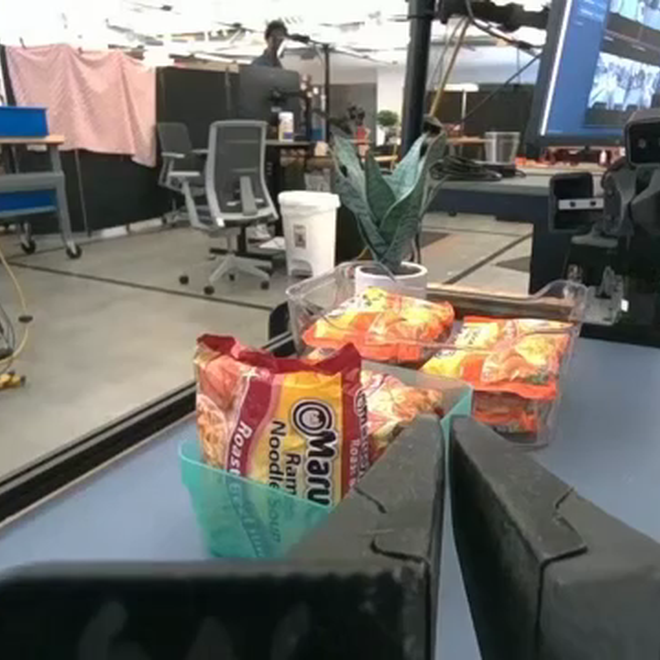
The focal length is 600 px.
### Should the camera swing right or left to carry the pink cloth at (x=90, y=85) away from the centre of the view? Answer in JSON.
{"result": "right"}

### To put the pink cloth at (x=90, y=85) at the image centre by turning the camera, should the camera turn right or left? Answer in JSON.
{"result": "left"}

